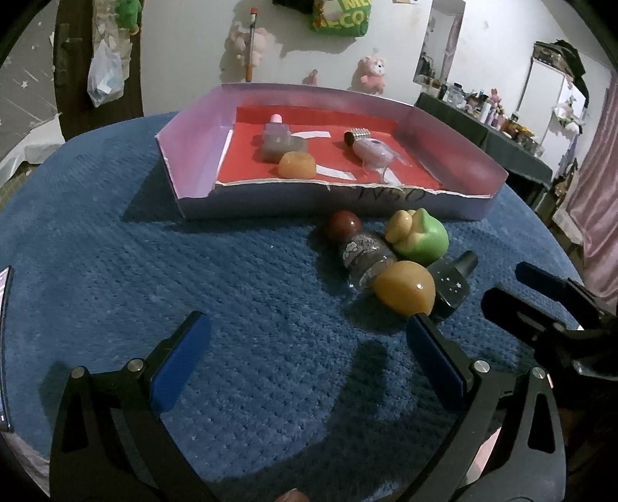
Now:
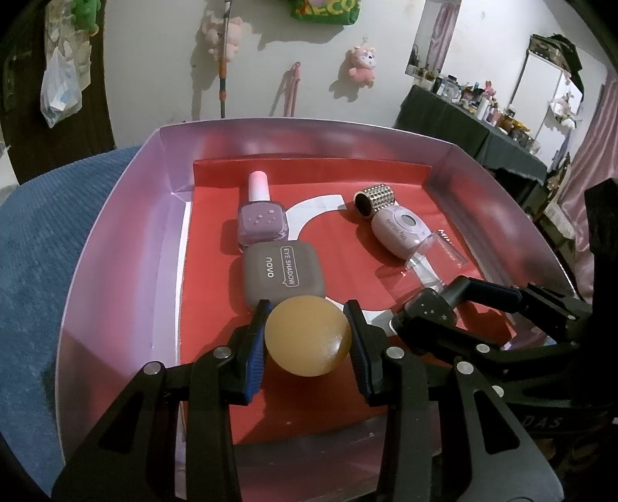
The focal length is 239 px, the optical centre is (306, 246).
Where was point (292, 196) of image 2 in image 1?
[298, 129]
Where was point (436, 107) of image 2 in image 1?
[441, 112]
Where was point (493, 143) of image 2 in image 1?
[493, 142]
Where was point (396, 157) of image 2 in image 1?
[371, 114]
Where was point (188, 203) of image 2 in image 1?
[231, 130]
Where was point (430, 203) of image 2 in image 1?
[397, 145]
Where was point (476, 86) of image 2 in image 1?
[481, 93]
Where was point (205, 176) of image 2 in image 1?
[243, 116]
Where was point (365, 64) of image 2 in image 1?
[376, 72]
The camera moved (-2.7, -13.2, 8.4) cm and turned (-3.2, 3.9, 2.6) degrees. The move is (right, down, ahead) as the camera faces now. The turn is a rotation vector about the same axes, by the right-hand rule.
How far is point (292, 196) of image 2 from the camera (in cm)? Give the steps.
In image 1: (298, 129)
Lens distortion: too large to triangulate
Estimated depth ≈ 21.1 cm
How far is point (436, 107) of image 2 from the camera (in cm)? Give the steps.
In image 1: (441, 112)
Lens distortion: too large to triangulate
Estimated depth ≈ 106.5 cm
